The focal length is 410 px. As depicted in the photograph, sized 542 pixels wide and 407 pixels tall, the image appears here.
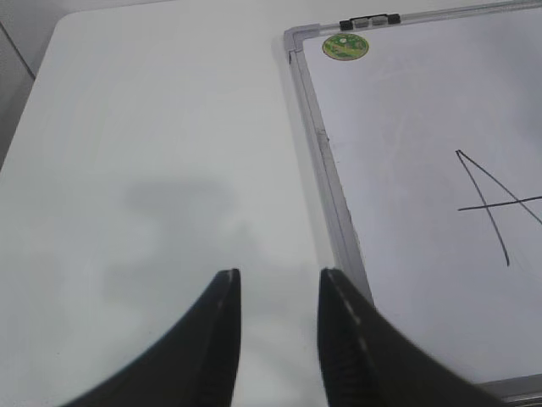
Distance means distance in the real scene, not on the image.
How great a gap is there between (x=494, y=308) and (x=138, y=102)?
16.47 inches

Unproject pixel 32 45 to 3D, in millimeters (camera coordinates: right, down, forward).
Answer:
(-350, -212, 609)

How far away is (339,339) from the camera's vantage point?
9.1cm

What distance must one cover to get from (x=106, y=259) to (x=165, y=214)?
0.06 m

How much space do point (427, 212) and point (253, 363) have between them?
8.01 inches

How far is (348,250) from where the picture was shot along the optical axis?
0.36 m

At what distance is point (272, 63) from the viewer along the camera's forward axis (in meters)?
0.54

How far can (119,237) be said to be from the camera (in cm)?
37.5

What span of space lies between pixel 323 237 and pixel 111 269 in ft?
0.61

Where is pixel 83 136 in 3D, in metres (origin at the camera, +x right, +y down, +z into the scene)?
(-0.207, -0.061, 0.456)

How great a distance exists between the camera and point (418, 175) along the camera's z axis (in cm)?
40.9

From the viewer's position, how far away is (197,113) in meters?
0.48

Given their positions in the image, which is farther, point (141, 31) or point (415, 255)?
point (141, 31)

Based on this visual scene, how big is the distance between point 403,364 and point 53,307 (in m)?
0.33

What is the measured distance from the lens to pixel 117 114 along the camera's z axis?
0.48m

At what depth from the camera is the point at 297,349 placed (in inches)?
12.31

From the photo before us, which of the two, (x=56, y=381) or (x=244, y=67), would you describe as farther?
(x=244, y=67)

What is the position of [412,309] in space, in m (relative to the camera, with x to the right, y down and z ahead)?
(0.108, 0.092, 0.326)

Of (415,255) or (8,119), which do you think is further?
(8,119)

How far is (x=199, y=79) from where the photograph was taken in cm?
51.8

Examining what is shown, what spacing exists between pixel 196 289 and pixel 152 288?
3.6 centimetres
